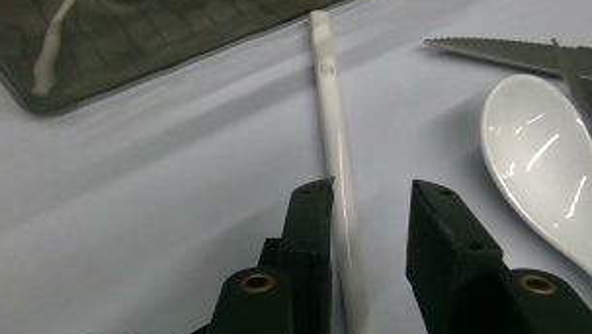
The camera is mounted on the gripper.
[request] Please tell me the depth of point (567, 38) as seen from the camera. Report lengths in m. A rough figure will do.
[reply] The camera is 0.18 metres from point (567, 38).
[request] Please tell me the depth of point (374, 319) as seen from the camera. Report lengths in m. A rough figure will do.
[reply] The camera is 0.12 metres from point (374, 319).
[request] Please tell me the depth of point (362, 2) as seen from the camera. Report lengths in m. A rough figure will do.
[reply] The camera is 0.18 metres from point (362, 2).
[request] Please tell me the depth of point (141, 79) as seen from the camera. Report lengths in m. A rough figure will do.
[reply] The camera is 0.15 metres from point (141, 79).
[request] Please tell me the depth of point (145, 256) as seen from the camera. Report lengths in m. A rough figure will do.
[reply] The camera is 0.12 metres from point (145, 256).
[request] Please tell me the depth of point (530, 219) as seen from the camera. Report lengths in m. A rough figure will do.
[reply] The camera is 0.12 metres from point (530, 219).
